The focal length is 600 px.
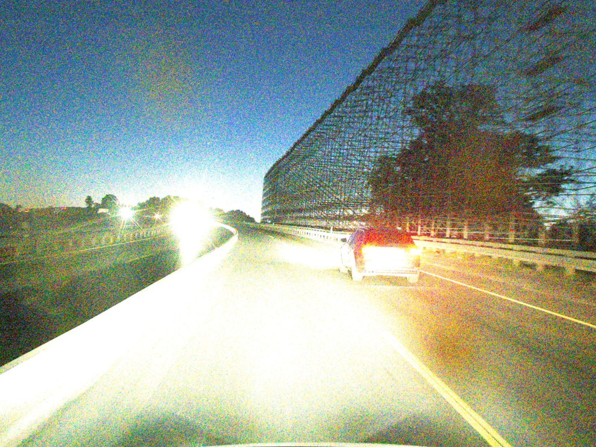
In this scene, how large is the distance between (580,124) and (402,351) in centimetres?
2405

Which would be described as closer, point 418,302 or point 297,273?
point 418,302

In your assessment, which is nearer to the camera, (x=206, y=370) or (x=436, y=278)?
(x=206, y=370)

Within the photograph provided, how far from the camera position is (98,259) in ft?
73.6

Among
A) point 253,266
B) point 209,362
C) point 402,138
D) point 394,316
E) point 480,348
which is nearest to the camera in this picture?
point 209,362

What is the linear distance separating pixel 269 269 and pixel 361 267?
15.2 ft

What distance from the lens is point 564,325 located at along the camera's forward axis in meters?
9.93

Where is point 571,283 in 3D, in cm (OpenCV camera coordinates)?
(788, 165, 1742)

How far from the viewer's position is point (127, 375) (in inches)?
240

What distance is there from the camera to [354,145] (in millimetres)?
65648

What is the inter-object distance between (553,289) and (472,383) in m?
10.6

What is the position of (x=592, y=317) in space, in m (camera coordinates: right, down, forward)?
(5.30, 1.61, 10.91)

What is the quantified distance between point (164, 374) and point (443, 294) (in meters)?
9.46

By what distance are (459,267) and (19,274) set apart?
1508 centimetres

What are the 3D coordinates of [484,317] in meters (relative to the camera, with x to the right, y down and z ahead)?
(3.26, 1.57, 10.55)

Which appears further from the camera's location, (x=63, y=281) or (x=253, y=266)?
(x=253, y=266)

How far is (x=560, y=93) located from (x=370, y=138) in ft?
87.4

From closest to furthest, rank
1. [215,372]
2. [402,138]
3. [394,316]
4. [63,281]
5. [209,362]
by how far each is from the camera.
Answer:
1. [215,372]
2. [209,362]
3. [394,316]
4. [63,281]
5. [402,138]

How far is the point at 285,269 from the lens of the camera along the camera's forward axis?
19.5m

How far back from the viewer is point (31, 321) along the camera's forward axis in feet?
29.8

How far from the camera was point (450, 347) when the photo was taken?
7879 millimetres

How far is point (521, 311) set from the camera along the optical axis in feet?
37.5

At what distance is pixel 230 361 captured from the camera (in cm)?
674
